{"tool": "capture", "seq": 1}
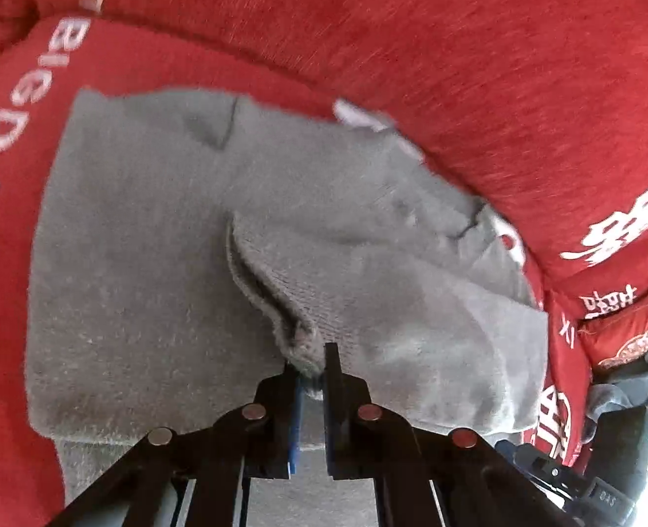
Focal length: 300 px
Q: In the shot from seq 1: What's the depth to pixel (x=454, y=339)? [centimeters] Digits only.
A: 20.5
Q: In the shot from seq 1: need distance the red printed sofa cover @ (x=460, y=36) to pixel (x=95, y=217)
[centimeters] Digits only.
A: 20.1
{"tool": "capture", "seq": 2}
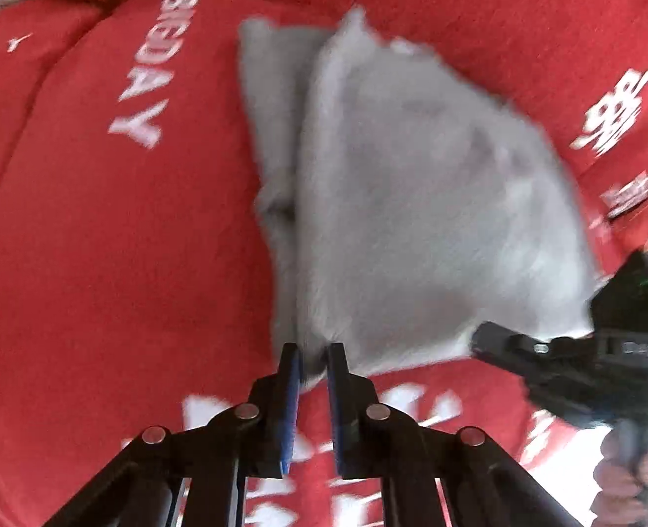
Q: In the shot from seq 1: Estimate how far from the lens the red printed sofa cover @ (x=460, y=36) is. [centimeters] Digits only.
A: 11.9
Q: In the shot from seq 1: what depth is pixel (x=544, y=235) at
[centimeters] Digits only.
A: 29.3
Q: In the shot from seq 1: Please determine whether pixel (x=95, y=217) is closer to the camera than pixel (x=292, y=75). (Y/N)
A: Y
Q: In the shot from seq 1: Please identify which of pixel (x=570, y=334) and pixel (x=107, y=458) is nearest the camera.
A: pixel (x=107, y=458)
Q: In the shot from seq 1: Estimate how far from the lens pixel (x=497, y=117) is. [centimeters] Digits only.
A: 16.6
